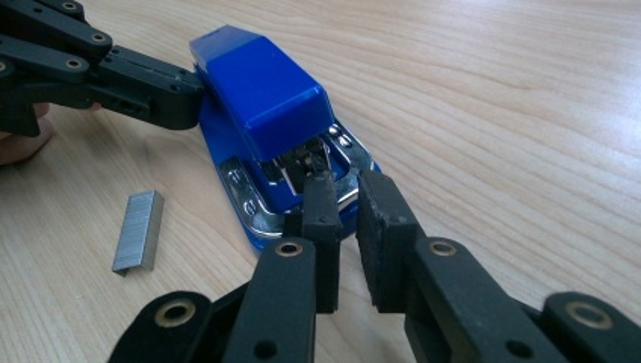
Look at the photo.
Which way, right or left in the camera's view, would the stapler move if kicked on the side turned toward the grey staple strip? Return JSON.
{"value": "right"}

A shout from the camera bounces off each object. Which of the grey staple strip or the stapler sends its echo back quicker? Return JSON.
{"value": "the stapler"}

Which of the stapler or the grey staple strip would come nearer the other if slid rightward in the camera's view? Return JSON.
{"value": "the grey staple strip"}

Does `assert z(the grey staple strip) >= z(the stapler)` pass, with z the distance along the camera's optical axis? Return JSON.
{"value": "yes"}

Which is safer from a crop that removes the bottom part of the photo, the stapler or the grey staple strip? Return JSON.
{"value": "the stapler"}

